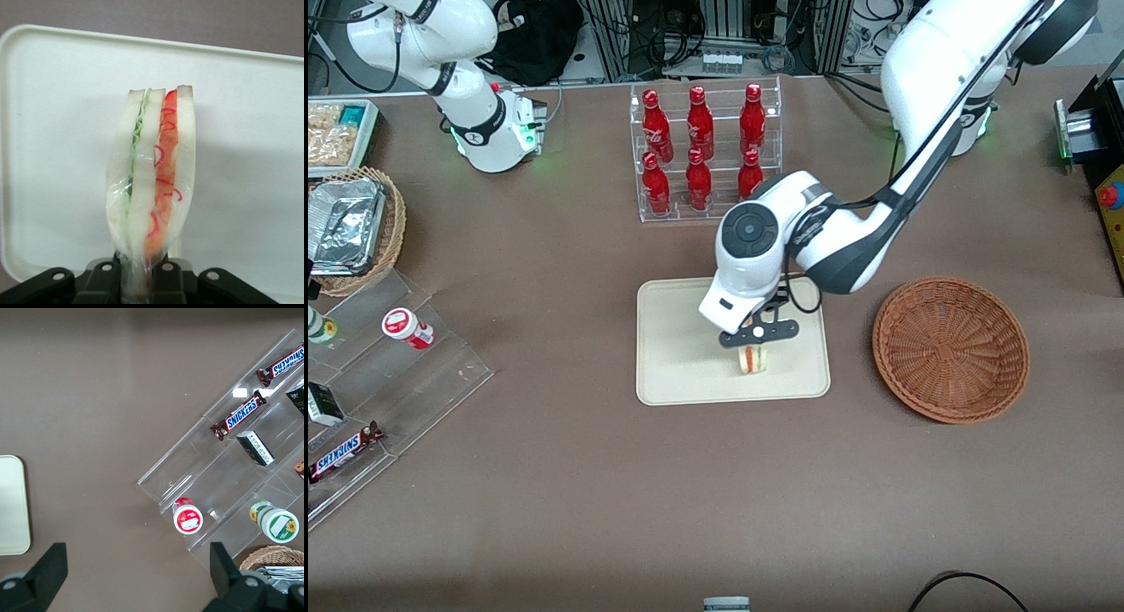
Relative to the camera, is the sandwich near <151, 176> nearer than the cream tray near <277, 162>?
yep
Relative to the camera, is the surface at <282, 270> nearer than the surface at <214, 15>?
nope
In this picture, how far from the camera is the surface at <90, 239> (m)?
0.295 meters
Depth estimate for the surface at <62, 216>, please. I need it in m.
0.292 meters
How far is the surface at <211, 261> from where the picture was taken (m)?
0.289 meters
